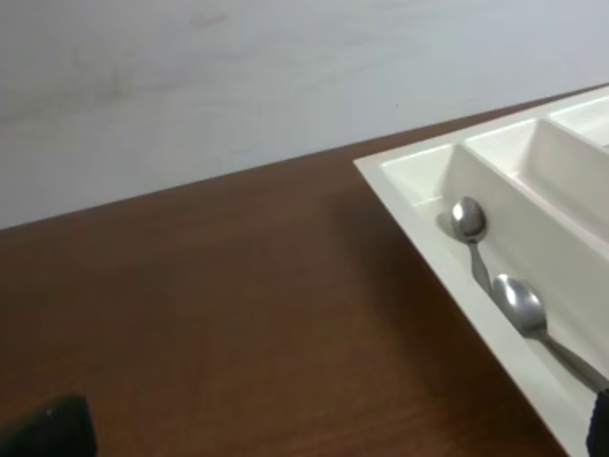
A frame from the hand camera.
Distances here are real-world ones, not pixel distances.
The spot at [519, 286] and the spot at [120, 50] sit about 462 millimetres from each other.
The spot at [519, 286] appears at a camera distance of 324 millimetres.
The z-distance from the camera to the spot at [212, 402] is 334 millimetres.
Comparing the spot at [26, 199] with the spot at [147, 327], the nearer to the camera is the spot at [147, 327].
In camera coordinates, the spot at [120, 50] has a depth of 563 millimetres.
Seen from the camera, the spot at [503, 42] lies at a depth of 582 millimetres.
